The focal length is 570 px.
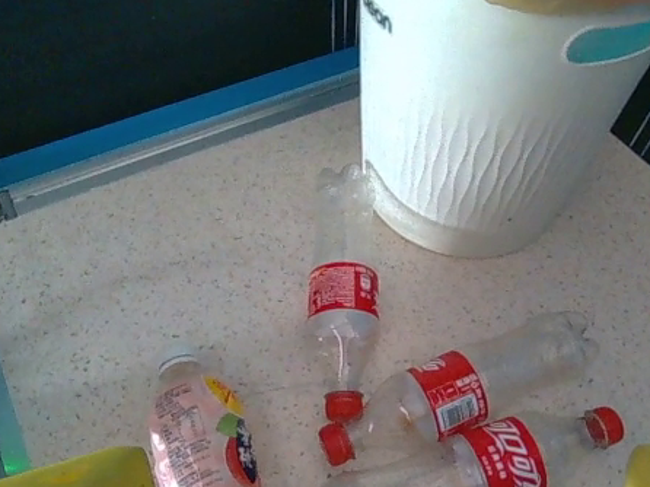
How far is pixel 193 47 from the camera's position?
686mm

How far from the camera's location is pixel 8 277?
55.6 centimetres

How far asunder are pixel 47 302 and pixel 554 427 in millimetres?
451

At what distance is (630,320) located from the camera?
0.525 meters

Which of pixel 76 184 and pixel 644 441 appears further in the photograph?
pixel 76 184

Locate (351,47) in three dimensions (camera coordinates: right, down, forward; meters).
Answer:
(0.039, -0.272, 0.801)

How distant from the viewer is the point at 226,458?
0.395 metres

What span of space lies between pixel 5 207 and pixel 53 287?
142mm

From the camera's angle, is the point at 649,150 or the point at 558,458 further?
the point at 649,150

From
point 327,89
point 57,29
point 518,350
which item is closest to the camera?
point 518,350

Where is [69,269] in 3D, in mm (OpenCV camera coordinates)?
(-241, 25, 563)

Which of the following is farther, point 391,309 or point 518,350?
point 391,309

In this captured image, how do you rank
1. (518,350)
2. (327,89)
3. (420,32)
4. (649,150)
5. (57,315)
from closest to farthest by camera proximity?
1. (420,32)
2. (518,350)
3. (57,315)
4. (649,150)
5. (327,89)

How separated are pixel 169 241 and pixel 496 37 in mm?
370

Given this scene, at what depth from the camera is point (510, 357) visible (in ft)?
1.444

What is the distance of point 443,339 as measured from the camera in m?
0.515

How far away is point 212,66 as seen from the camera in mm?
716

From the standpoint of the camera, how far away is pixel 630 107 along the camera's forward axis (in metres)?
0.653

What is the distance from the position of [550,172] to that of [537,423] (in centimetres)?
20.3

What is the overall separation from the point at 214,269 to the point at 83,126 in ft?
0.876

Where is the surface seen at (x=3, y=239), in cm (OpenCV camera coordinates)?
(-31.1, -0.3, 58.3)

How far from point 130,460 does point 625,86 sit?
1.427 feet

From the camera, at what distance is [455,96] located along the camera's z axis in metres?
0.407
